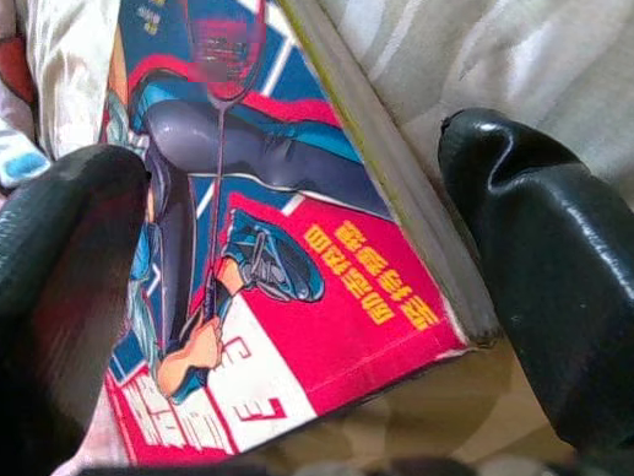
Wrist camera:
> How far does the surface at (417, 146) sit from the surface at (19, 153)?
37.3 centimetres.
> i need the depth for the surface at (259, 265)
13.4 centimetres.
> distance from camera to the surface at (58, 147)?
36.9 centimetres.
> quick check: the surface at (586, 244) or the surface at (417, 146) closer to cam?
The surface at (586, 244).
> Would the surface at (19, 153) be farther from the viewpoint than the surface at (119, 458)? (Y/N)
Y.
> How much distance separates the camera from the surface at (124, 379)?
21.7 centimetres.
